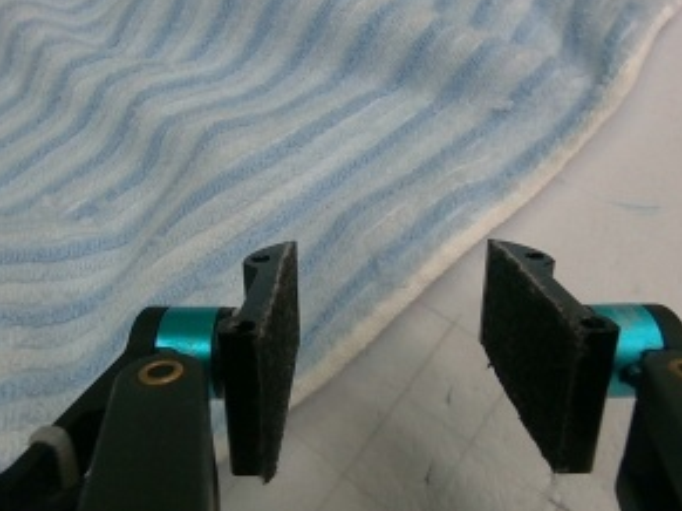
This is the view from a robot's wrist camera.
[request] When you look at this photo, can you tell me which of the two, the spot at pixel (212,62) or the spot at pixel (563,219), is positioned farther away from the camera that took it?
[A] the spot at pixel (212,62)
[B] the spot at pixel (563,219)
[reply] A
[request] Of the two, the spot at pixel (500,249) and the spot at pixel (235,493), which is closest to the camera?
[A] the spot at pixel (500,249)
[B] the spot at pixel (235,493)
[reply] A
[request] distance camera the spot at pixel (476,219)
[A] 0.151 m
[B] 0.105 m
[C] 0.218 m
[reply] A
